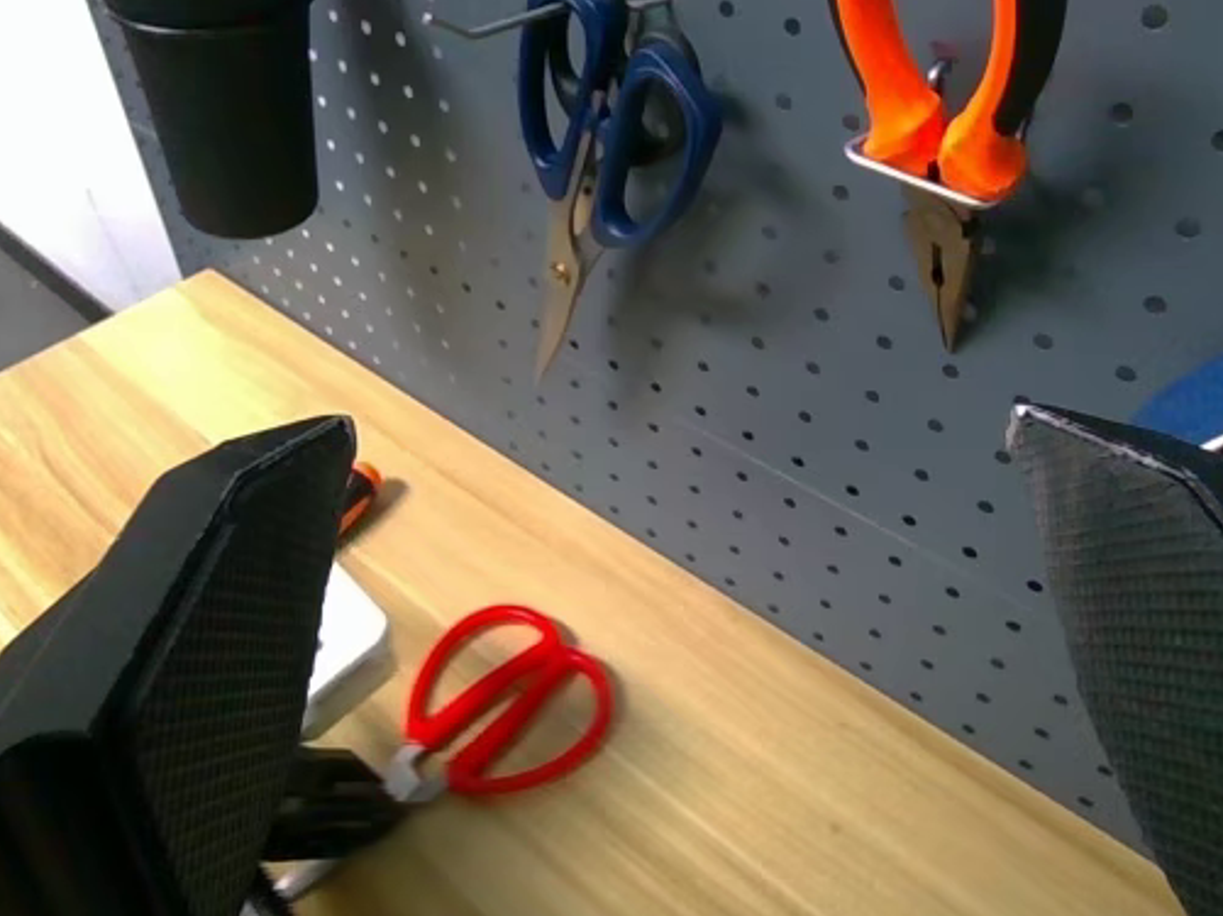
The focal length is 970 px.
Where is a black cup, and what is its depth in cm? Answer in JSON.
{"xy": [218, 47], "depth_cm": 36.5}
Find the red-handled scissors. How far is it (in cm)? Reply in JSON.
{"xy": [538, 675], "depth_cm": 44.0}
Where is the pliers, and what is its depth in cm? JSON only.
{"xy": [972, 157], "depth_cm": 22.6}
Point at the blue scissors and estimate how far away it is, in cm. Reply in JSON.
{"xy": [640, 108], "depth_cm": 31.2}
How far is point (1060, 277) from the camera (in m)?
0.271
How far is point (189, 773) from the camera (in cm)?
6.6
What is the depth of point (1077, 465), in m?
0.091
